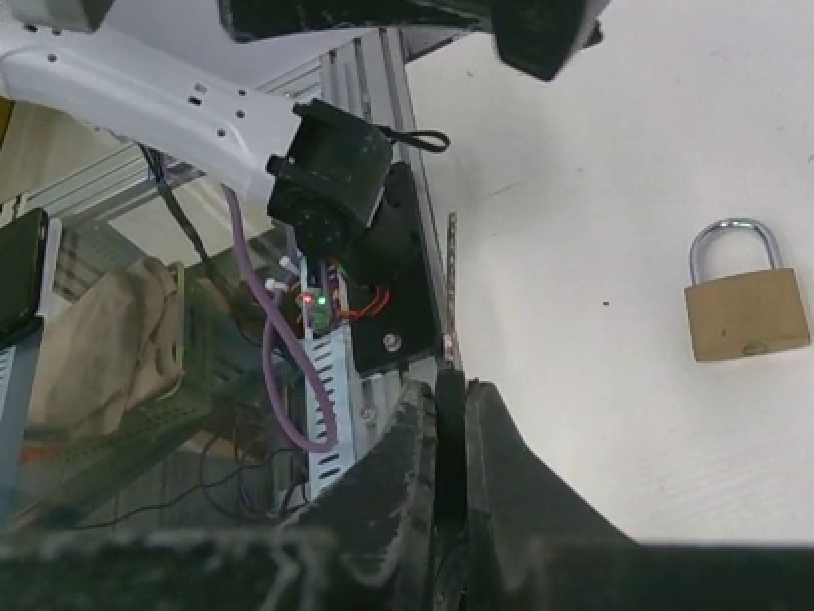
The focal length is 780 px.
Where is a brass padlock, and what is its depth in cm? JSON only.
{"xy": [749, 314], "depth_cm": 46.9}
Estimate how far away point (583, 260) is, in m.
0.558
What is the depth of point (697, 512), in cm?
43.8
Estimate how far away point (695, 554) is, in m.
0.034
